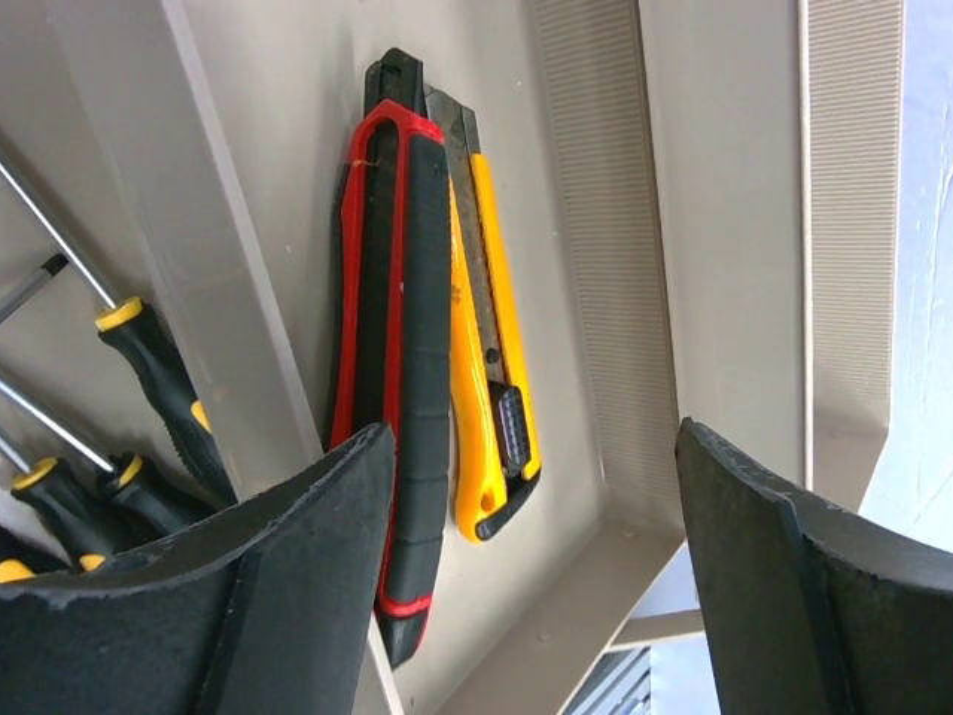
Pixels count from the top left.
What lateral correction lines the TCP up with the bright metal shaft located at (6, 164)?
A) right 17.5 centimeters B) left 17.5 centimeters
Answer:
B
